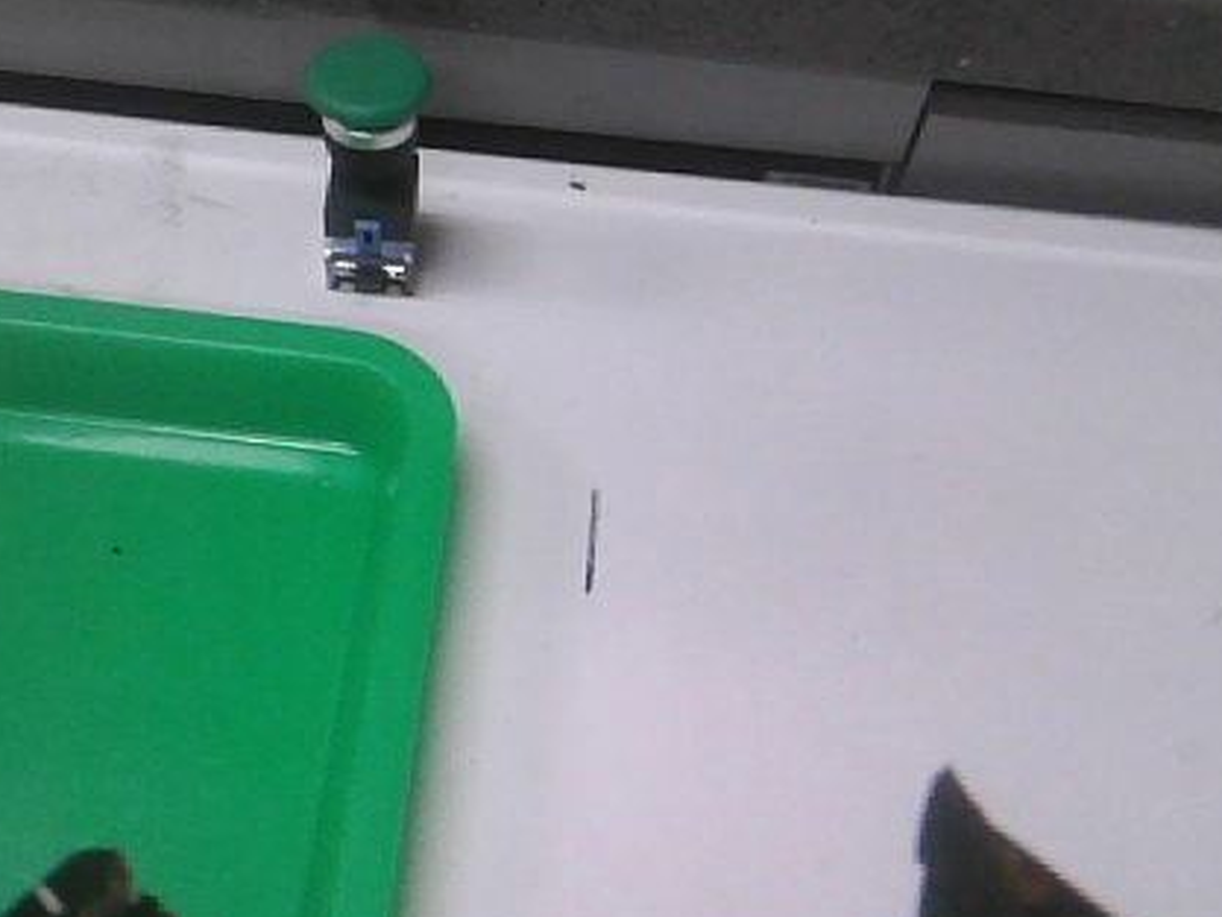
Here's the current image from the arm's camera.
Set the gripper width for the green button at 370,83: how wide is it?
4 cm
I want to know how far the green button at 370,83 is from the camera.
43 cm
